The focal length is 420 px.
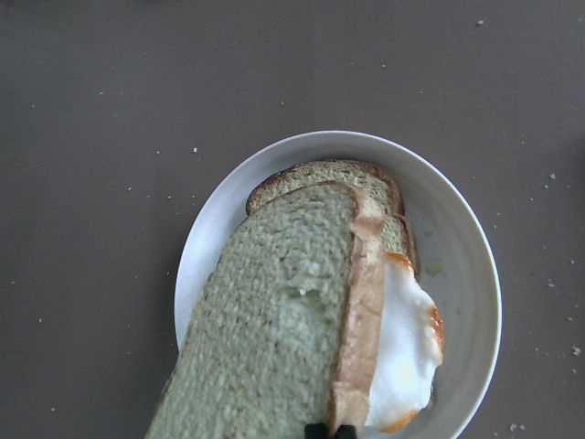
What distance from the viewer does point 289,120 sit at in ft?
0.998

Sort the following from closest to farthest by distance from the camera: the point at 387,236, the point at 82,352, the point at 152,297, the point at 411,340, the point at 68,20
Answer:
the point at 411,340
the point at 387,236
the point at 152,297
the point at 82,352
the point at 68,20

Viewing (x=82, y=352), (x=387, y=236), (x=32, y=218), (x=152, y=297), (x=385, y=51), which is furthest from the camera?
(x=32, y=218)

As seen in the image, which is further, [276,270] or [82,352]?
[82,352]

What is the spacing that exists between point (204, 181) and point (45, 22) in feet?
1.063

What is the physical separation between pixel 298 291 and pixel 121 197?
0.259 metres

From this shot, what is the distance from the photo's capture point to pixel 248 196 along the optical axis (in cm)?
28.9

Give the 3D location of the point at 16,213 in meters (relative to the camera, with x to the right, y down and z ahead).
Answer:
(-0.288, -0.005, 0.439)

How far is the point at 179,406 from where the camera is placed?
6.92 inches

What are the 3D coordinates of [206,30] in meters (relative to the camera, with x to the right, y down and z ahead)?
(-0.074, -0.159, 0.358)

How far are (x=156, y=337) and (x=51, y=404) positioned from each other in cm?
13.2

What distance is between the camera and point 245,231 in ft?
0.648

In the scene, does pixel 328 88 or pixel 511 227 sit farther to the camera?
pixel 328 88

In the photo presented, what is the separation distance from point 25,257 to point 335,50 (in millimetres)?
356

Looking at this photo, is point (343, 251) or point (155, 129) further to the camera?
point (155, 129)

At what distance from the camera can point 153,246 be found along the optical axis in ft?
1.124

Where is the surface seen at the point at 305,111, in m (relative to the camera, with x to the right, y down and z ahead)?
(0.009, -0.076, 0.299)

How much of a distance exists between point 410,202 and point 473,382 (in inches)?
3.94

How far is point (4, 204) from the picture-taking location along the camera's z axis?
0.452m

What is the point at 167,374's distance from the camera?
0.314 m

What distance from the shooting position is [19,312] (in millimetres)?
408

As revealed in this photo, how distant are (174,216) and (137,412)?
0.152 m

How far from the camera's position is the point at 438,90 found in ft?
0.848
